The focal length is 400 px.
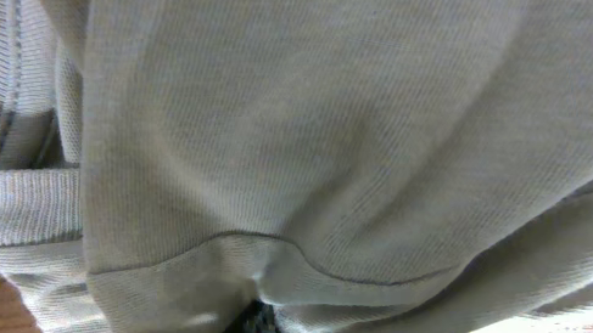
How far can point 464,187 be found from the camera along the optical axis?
0.060 metres

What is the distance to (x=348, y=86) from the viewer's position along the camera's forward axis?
0.059m

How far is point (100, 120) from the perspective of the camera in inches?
2.56

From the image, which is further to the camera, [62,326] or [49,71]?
[62,326]

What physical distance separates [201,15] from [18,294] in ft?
0.303

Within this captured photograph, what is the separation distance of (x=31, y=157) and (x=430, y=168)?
0.075 m

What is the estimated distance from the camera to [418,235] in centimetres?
6.4

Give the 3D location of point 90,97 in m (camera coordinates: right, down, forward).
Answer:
(-0.031, -0.010, 0.064)

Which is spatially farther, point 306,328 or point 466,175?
point 306,328

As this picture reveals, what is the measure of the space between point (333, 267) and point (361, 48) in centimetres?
3.8

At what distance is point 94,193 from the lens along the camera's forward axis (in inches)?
2.78

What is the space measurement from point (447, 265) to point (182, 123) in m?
0.050

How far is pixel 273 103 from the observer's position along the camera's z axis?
0.062 m

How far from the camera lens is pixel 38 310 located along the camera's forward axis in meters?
0.091

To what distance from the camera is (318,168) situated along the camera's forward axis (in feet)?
0.218

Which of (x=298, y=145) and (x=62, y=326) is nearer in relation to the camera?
(x=298, y=145)

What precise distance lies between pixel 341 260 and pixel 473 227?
0.023m

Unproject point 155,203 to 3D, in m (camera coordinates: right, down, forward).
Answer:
(-0.024, 0.007, 0.072)

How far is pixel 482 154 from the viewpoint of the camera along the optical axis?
0.193 feet

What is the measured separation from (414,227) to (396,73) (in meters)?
0.026

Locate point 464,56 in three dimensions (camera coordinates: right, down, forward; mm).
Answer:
(24, -16, 55)
